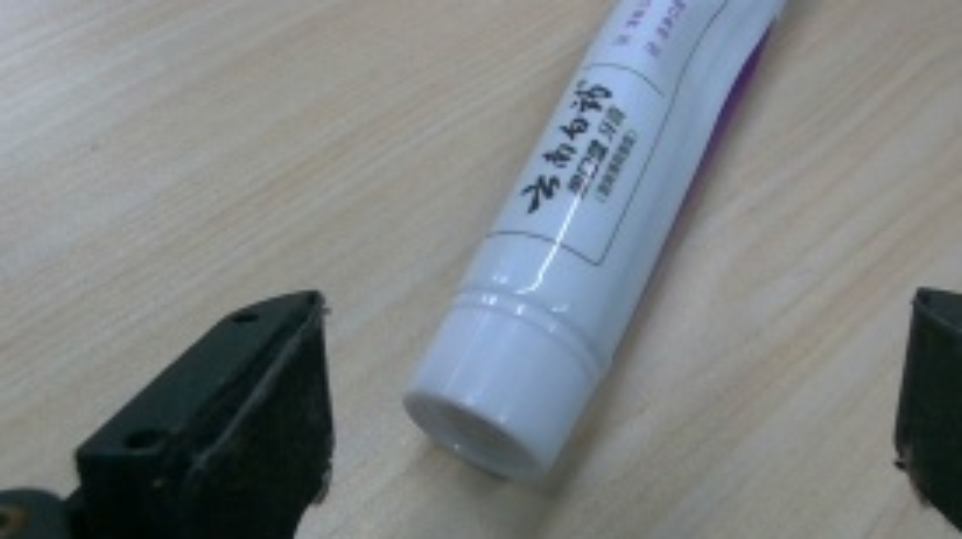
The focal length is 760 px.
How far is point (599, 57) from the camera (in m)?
0.152
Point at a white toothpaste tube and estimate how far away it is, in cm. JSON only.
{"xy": [638, 155], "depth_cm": 14.0}
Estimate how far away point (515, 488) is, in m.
0.133
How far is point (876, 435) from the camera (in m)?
0.143
